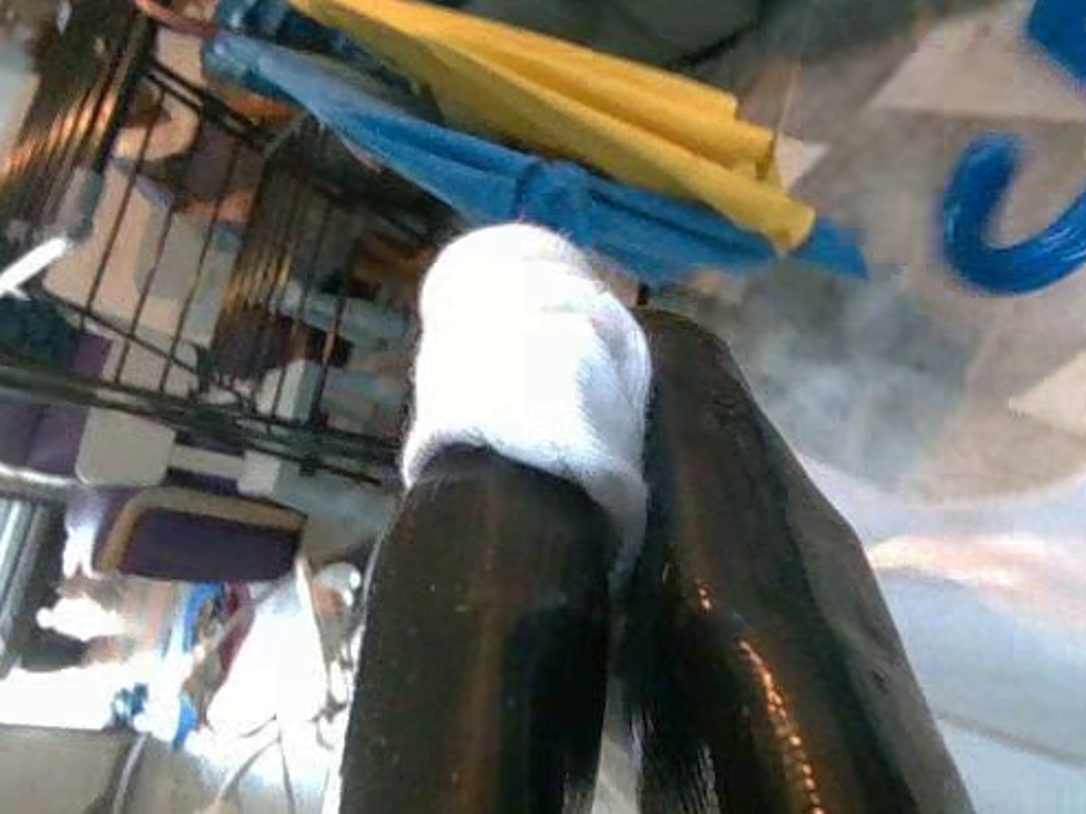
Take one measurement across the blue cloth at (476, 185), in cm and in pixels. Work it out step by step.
Real size ≈ 6.4 cm
Edges: (464, 217), (493, 143)
Size in the image = √((493 - 464)² + (217 - 143)²) = 79 px
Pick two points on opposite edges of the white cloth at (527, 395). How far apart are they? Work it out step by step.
Real size ≈ 1.8 cm
Edges: (416, 383), (645, 408)
Size in the image = √((645 - 416)² + (408 - 383)²) = 230 px
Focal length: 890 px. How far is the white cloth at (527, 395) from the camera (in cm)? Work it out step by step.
Distance = focal length · real size / size in the image = 890 · 1.8 / 230 = 7.0 cm
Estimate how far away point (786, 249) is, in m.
0.868
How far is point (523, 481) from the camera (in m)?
0.063
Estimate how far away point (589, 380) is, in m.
0.065
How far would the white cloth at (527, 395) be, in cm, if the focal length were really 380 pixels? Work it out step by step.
Distance = focal length · real size / size in the image = 380 · 1.8 / 230 = 3.0 cm
